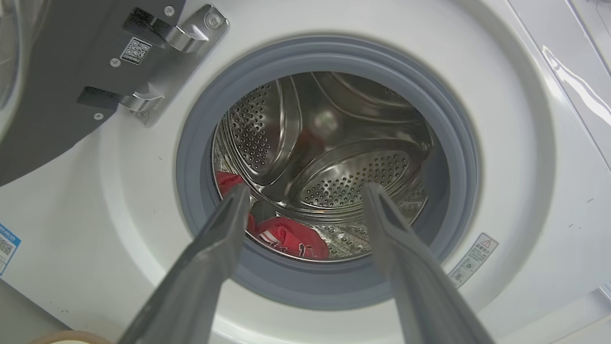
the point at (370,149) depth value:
0.714 m.
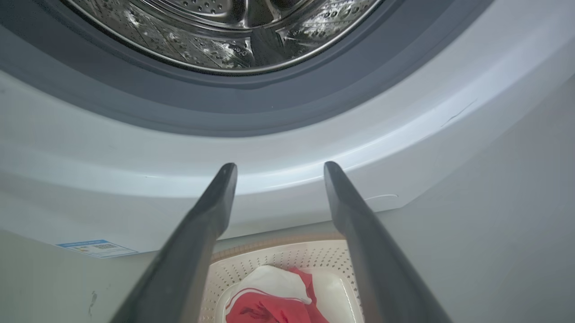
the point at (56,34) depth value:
0.131 m.
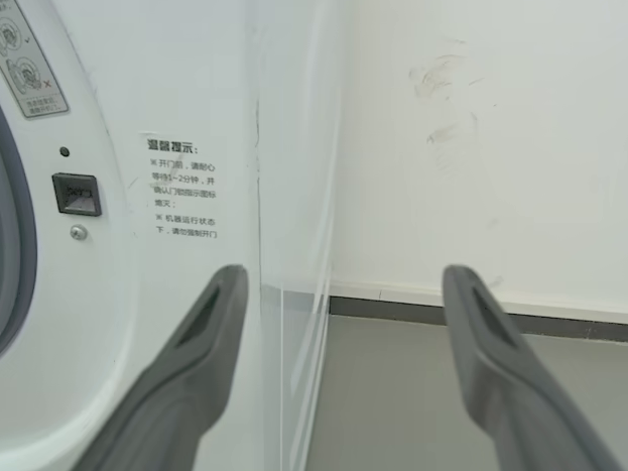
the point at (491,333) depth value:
0.090 m.
